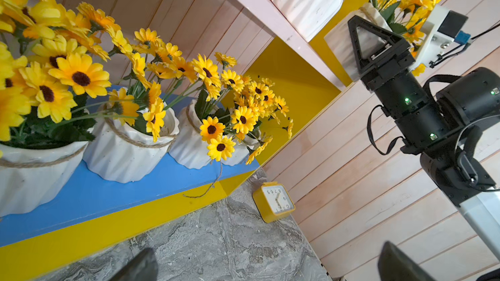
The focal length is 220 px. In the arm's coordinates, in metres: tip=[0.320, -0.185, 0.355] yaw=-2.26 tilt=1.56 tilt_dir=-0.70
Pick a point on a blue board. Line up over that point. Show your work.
Blue board: at (92, 197)
Spot straight below the gripper: below the image
Gap right in the image: about -0.087 m
Gap up in the image: about 0.123 m
Image right, in the arm's axes = (cos(yaw), sin(yaw)) = (cos(-2.26), sin(-2.26)) = (-0.636, -0.772)
Image up, in the arm's axes = (-sin(yaw), cos(yaw)) = (0.772, -0.636)
Move = gap right * image right + gap up * image up = -0.087 * (-0.636, -0.772) + 0.123 * (0.772, -0.636) = (0.150, -0.011) m
Goal = tip + move = (0.320, -0.185) + (0.150, -0.011) = (0.470, -0.196) m
Distance to move = sqrt(0.150^2 + (-0.011)^2) = 0.150 m
Lined up to begin with (within 0.02 m)? 0.150 >= 0.02, so no
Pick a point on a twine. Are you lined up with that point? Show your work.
Twine: at (121, 134)
Spot straight below the gripper: below the image
Gap right in the image: about -0.099 m
Gap up in the image: about 0.147 m
Image right, in the arm's axes = (cos(yaw), sin(yaw)) = (cos(-2.26), sin(-2.26)) = (-0.636, -0.772)
Image up, in the arm's axes = (-sin(yaw), cos(yaw)) = (0.772, -0.636)
Move = gap right * image right + gap up * image up = -0.099 * (-0.636, -0.772) + 0.147 * (0.772, -0.636) = (0.176, -0.017) m
Goal = tip + move = (0.320, -0.185) + (0.176, -0.017) = (0.496, -0.202) m
Distance to move = sqrt(0.176^2 + (-0.017)^2) = 0.177 m
Lined up (within 0.02 m)? 0.177 >= 0.02, so no
